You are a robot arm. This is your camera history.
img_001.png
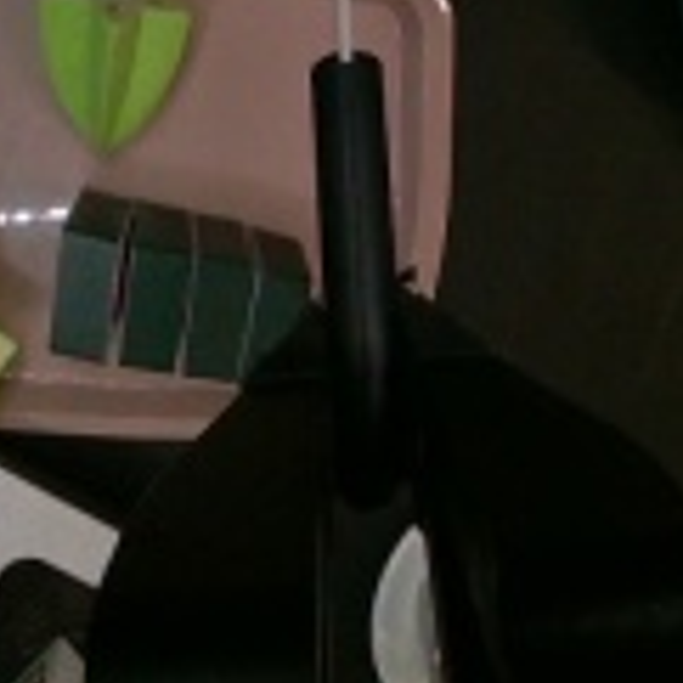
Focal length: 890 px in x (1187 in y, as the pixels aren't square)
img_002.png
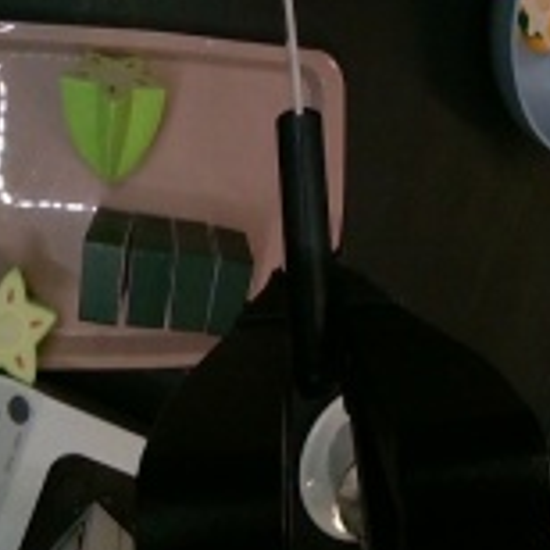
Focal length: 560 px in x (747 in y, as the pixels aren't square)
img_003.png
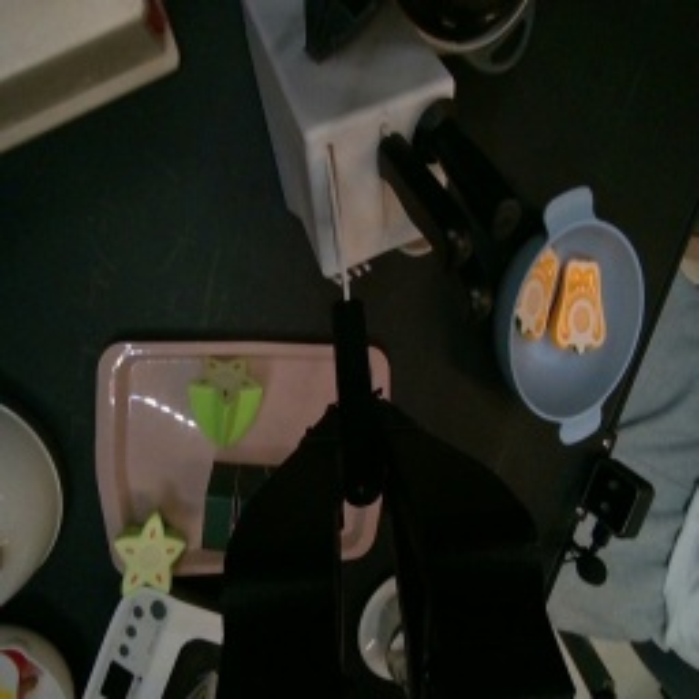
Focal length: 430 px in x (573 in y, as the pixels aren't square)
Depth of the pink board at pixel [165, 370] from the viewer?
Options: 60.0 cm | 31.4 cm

31.4 cm

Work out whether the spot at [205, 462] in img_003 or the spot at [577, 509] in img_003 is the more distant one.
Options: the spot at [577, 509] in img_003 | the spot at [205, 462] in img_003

the spot at [577, 509] in img_003

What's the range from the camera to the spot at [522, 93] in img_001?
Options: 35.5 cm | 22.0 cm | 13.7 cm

35.5 cm

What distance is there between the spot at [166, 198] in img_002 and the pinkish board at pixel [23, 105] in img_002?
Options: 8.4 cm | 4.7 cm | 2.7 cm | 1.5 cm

8.4 cm

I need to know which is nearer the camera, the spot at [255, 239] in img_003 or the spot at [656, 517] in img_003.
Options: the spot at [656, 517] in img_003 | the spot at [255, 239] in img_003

the spot at [255, 239] in img_003

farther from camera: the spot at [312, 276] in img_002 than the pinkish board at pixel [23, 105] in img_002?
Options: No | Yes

No

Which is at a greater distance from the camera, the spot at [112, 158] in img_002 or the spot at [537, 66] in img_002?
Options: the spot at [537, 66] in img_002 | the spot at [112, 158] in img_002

the spot at [537, 66] in img_002

